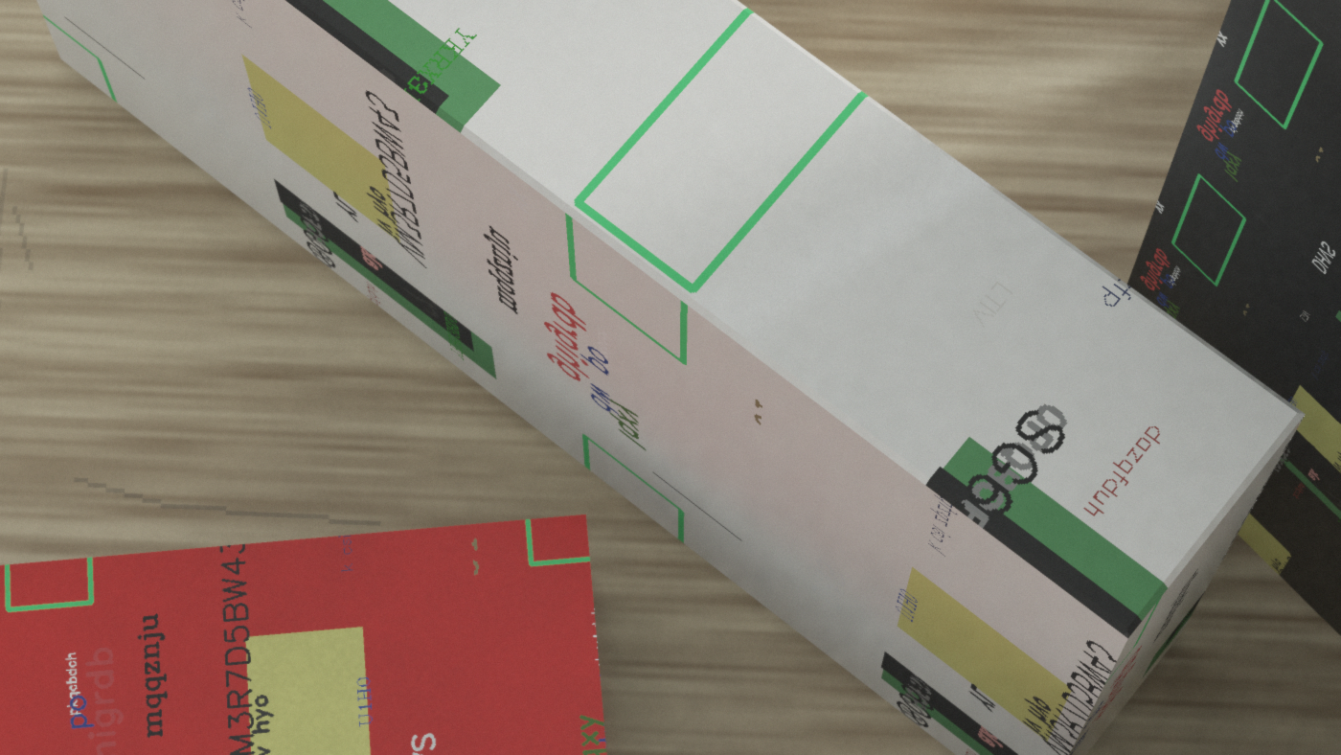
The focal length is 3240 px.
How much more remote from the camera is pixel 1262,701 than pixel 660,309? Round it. 8 cm
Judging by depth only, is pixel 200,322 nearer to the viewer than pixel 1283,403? Nope
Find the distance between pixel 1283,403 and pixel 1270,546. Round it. 10 cm
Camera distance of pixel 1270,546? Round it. 48 cm
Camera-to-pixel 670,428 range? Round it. 44 cm
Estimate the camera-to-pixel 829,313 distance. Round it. 39 cm
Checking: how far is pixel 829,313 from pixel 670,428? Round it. 6 cm
